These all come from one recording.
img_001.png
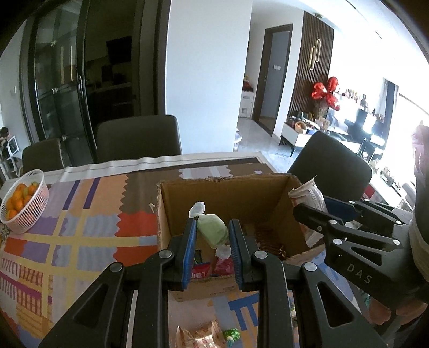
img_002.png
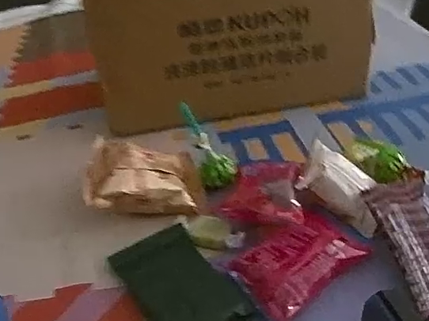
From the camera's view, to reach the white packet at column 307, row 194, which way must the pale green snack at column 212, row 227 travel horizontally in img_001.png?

right

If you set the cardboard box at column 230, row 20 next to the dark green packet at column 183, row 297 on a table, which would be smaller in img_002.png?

dark green packet

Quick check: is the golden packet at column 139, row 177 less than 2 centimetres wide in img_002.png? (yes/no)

no

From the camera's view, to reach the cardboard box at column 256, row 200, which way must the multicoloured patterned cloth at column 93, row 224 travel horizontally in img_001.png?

right

